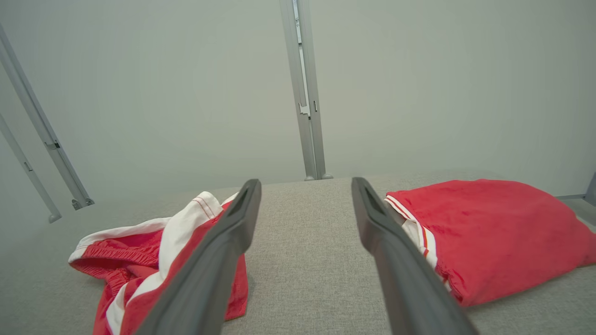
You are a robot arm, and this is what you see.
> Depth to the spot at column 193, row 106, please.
~31.2 inches
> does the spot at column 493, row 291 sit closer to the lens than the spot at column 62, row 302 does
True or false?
True
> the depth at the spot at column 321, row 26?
~26.2 inches
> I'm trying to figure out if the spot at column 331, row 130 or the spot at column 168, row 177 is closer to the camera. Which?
The spot at column 331, row 130
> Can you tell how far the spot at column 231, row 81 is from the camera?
~29.4 inches
